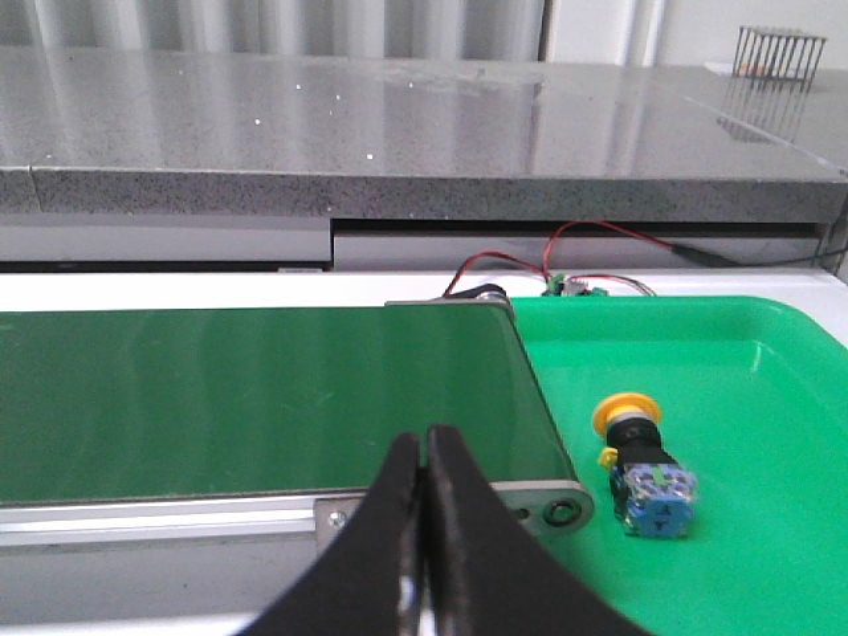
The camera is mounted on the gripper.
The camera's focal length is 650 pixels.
Need the left-right offset of the green tray at column 746, row 376 wrt the fingertips. (Unit: centimetres) Number only. Positive means right. 22.0
Range to the green tray at column 746, row 376? (Unit: centimetres) Number only. 45.3
